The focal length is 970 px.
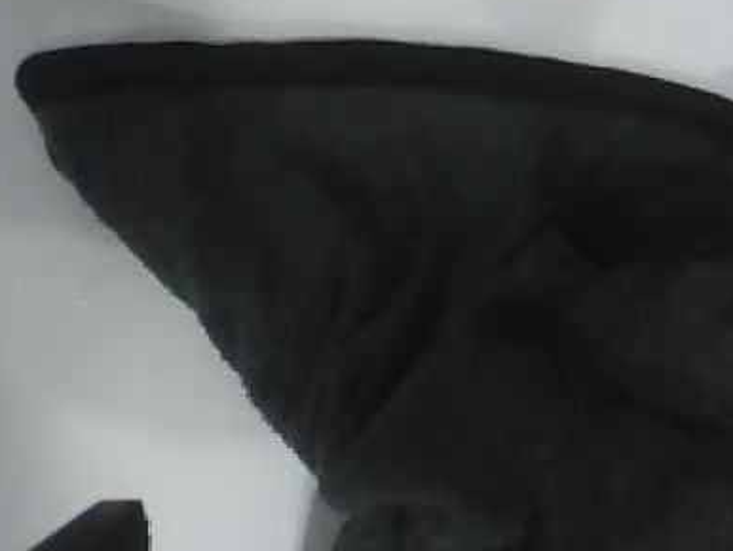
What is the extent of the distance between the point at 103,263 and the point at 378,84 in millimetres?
65

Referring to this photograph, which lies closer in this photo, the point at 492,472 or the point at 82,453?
the point at 492,472

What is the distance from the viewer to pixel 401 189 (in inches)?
7.28

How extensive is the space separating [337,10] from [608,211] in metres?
0.064

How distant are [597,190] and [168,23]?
0.088 m

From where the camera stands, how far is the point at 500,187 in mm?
183

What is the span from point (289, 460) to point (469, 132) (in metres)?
0.074

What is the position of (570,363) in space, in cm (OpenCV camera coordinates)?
(3.7, 1.6, 17.4)

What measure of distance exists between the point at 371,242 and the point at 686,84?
6.6 cm

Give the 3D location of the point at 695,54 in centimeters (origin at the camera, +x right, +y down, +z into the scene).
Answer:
(6.1, -4.1, 18.0)

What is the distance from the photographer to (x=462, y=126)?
0.184m

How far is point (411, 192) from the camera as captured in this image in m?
0.185

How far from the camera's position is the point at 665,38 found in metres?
0.181

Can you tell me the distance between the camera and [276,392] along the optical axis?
0.593 feet

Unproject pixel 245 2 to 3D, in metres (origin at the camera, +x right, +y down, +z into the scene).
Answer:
(-0.023, -0.052, 0.191)

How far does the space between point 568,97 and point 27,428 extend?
126 mm

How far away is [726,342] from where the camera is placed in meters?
0.178

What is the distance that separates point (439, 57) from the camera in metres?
0.185

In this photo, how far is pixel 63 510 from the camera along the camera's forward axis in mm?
203
